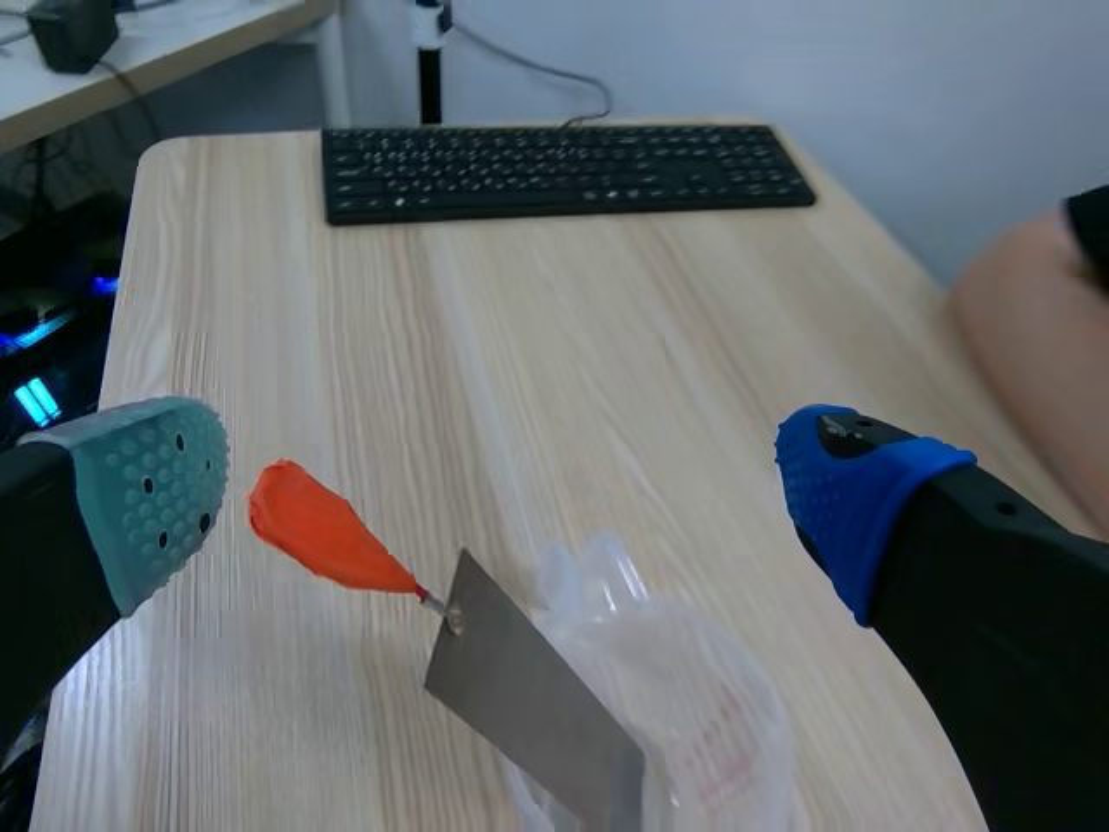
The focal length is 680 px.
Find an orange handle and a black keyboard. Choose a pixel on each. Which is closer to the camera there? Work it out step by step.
Orange handle: pixel (321, 529), depth ≈ 15.7 cm
Black keyboard: pixel (564, 170), depth ≈ 56.3 cm
Comparison: 15.7 < 56.3
Answer: orange handle
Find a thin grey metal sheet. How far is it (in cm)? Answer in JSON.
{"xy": [529, 695], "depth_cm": 21.2}
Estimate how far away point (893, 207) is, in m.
0.693
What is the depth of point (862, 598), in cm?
9.4
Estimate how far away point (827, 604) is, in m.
0.344
